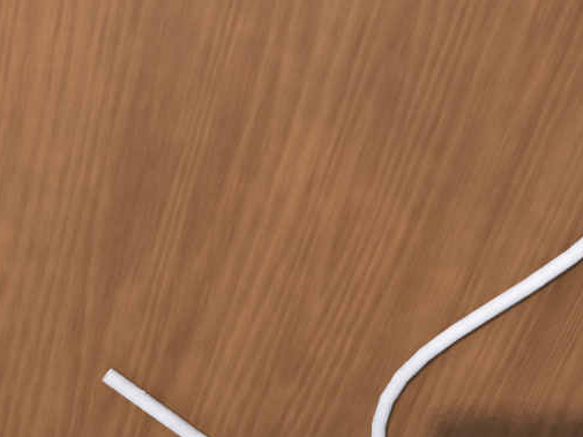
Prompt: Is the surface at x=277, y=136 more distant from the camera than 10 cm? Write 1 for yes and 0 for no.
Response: 1

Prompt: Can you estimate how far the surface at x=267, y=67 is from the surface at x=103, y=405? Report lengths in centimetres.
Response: 10.1

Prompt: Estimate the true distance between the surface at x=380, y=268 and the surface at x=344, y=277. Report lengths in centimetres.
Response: 0.9

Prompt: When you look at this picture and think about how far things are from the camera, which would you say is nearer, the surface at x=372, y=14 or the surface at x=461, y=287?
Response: surface at x=372, y=14

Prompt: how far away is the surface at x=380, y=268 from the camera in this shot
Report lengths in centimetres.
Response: 16.2

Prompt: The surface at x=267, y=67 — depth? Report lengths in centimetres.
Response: 14.6

